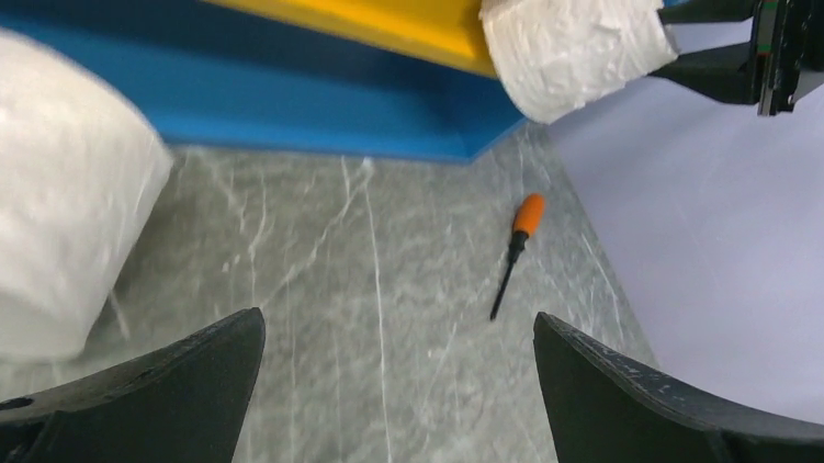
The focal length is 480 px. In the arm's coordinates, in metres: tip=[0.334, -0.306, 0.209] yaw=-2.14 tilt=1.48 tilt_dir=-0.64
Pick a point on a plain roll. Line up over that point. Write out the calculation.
Plain roll: at (63, 159)
Where the gripper would land: (206, 431)
Error right in the picture: about -0.107 m
Error up in the picture: about 0.069 m
Picture right, in the arm's axes = (cos(yaw), sin(yaw)) = (cos(-2.14), sin(-2.14)) = (-0.539, -0.842)
Picture up, in the arm's axes = (-sin(yaw), cos(yaw)) = (0.842, -0.539)
Move = error right * picture right + error up * picture up = -0.107 * (-0.539, -0.842) + 0.069 * (0.842, -0.539) = (0.116, 0.053) m
Goal = tip + move = (0.334, -0.306) + (0.116, 0.053) = (0.450, -0.253) m
Length of the move = sqrt(0.116^2 + 0.053^2) = 0.128 m
Already lined up (within 0.02 m)? 0.128 >= 0.02, so no
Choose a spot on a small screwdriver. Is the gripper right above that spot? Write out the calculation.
Small screwdriver: at (528, 216)
Where the gripper would land: (206, 431)
Error right in the picture: about 0.288 m
Error up in the picture: about 0.279 m
Picture right, in the arm's axes = (cos(yaw), sin(yaw)) = (cos(-2.14), sin(-2.14)) = (-0.539, -0.842)
Picture up, in the arm's axes = (-sin(yaw), cos(yaw)) = (0.842, -0.539)
Move = error right * picture right + error up * picture up = 0.288 * (-0.539, -0.842) + 0.279 * (0.842, -0.539) = (0.080, -0.393) m
Goal = tip + move = (0.334, -0.306) + (0.080, -0.393) = (0.414, -0.699) m
Length of the move = sqrt(0.080^2 + (-0.393)^2) = 0.401 m
Lined up (within 0.02 m)? 0.401 >= 0.02, so no
